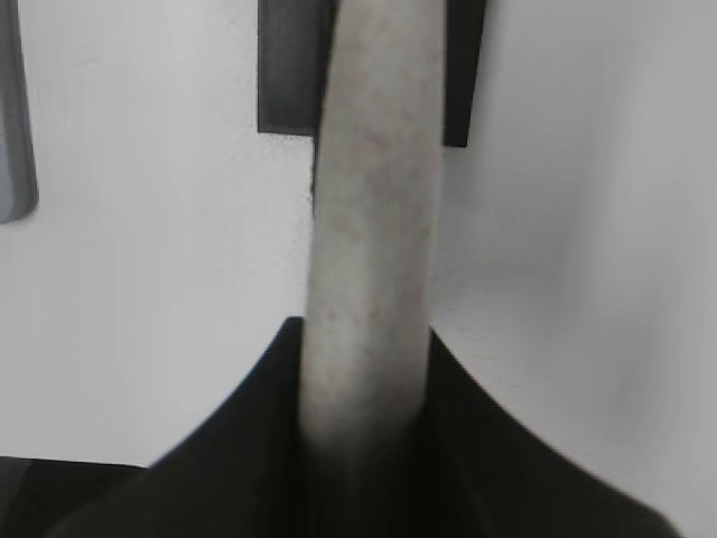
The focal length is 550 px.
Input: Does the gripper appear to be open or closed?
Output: Closed around an object
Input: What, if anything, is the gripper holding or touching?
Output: A long, pale grey object
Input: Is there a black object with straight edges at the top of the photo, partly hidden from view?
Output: Yes, a black object with straight edges is partly hidden at the top.
Input: How far off is pixel (194, 414) from whoever took this picture in centimetres? Just the number.
Output: 25.5
Input: Would you say the spot at (375, 168) or pixel (159, 159) is farther from the camera?
Output: pixel (159, 159)
